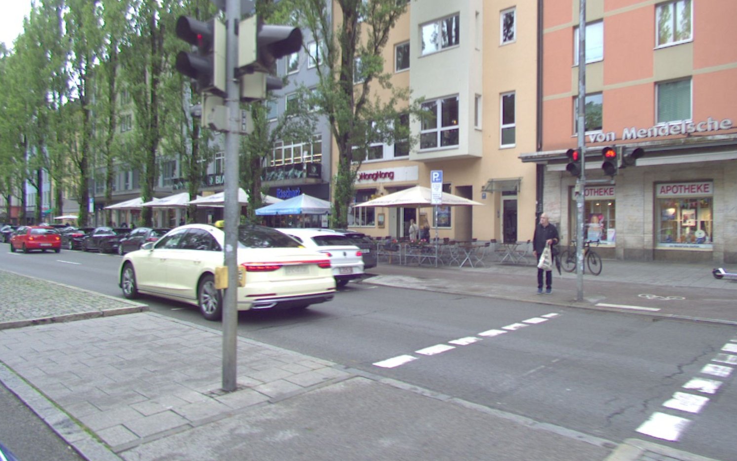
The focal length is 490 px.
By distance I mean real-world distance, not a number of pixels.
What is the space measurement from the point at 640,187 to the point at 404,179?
12.0 metres

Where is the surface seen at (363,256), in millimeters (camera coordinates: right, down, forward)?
(-87, 553, 10779)

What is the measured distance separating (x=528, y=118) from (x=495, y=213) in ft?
14.6

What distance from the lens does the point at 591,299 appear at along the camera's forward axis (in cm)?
1028

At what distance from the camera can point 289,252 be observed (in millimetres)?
7102

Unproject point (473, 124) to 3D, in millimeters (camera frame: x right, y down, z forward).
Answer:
(4929, -4825, 22741)

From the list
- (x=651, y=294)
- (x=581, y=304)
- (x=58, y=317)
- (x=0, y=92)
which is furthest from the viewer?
(x=0, y=92)

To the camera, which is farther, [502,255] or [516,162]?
[516,162]

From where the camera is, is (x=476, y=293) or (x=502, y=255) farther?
(x=502, y=255)

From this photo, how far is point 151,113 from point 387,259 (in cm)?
3164

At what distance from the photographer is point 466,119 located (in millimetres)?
22454

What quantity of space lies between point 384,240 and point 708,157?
44.0 feet

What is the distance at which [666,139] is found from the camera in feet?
52.2

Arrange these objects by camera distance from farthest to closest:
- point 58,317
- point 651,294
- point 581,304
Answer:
1. point 651,294
2. point 581,304
3. point 58,317

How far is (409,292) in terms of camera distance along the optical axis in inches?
460

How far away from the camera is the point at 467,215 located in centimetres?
2519

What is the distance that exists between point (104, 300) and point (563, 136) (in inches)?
698

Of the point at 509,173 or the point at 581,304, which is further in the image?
the point at 509,173

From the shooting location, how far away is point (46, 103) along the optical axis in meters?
50.3

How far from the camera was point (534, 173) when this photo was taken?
2132cm

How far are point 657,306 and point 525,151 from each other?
1347 cm

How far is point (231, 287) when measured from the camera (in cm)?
724

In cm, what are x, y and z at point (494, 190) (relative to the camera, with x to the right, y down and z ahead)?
(568, -172, 2185)
